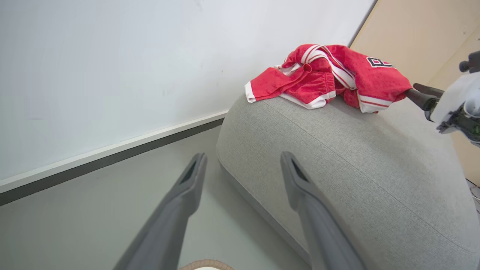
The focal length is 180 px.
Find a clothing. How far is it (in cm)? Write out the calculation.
Location: (319, 75)
Edges: (261, 73), (409, 82)
Size in the image = √((409 - 261)² + (82 - 73)²) = 148 px
True size ≈ 29.2 cm
Distance = focal length × true size / size in the image = 180 × 29.2 / 148 = 35.5 cm
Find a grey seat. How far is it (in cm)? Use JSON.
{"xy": [356, 157], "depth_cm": 32.4}
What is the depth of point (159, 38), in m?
0.414
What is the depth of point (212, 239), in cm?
46.7
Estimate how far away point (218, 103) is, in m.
0.731
